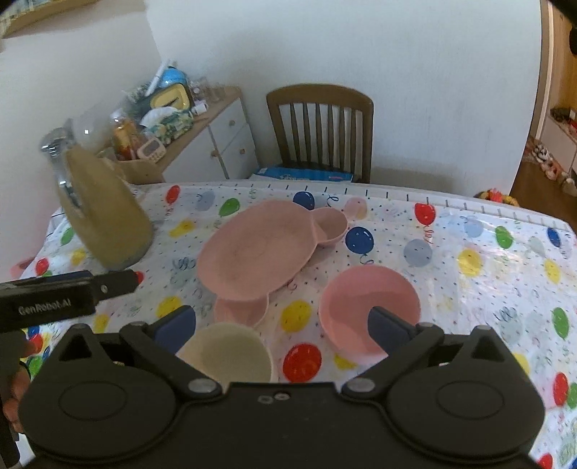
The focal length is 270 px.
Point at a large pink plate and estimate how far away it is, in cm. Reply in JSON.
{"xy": [255, 253], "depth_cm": 42.6}
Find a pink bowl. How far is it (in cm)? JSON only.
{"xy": [359, 289], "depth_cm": 30.8}
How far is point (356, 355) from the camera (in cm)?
25.0
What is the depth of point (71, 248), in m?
0.488
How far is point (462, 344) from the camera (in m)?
0.070
